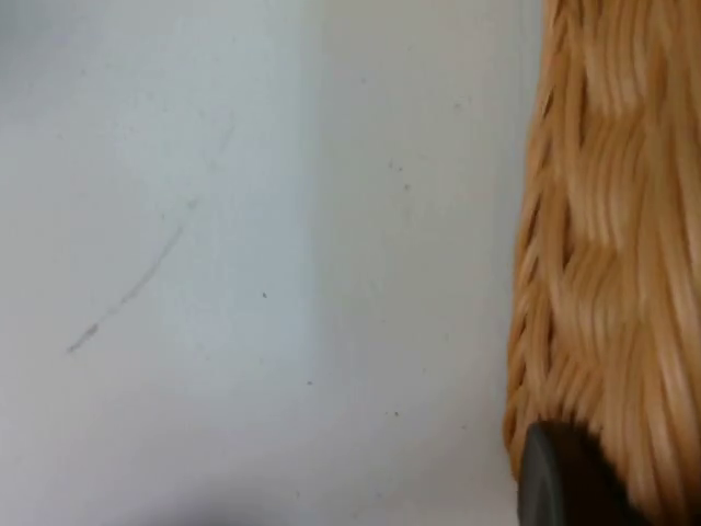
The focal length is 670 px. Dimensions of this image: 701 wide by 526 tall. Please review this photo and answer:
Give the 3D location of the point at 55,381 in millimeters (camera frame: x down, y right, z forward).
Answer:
(20, -56, 128)

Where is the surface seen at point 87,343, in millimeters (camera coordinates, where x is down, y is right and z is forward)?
(13, -51, 130)

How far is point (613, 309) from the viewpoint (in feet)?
0.349

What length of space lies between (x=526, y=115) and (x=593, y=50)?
51 millimetres

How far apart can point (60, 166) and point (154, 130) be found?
0.063 feet

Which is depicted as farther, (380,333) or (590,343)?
(380,333)

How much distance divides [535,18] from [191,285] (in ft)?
0.365

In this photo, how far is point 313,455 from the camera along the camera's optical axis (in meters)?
0.148

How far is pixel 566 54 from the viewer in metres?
0.130

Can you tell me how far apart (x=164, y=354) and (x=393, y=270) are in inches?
2.16

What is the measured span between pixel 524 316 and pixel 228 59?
82 mm

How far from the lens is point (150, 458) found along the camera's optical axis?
135 millimetres

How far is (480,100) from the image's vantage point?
0.168 meters

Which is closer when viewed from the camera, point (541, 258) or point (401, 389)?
point (541, 258)

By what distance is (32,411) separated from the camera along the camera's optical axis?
12.6cm

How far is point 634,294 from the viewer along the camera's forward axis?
100mm

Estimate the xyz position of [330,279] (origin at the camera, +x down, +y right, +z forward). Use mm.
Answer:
(1, -5, 151)

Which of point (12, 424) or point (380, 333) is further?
point (380, 333)

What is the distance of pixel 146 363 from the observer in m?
0.135

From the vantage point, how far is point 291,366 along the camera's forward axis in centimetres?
14.7

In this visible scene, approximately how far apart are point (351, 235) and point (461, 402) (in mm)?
50

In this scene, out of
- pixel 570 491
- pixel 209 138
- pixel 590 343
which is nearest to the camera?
pixel 570 491

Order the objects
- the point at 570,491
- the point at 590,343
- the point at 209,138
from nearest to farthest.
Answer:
1. the point at 570,491
2. the point at 590,343
3. the point at 209,138
